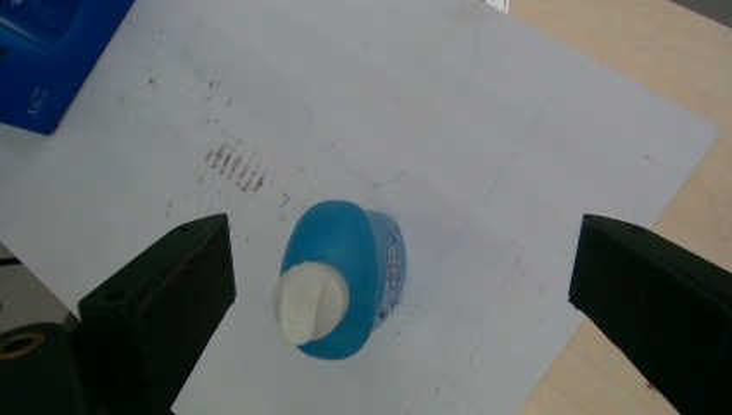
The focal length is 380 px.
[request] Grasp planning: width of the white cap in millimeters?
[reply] 32 millimetres
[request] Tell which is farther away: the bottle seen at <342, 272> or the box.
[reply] the box
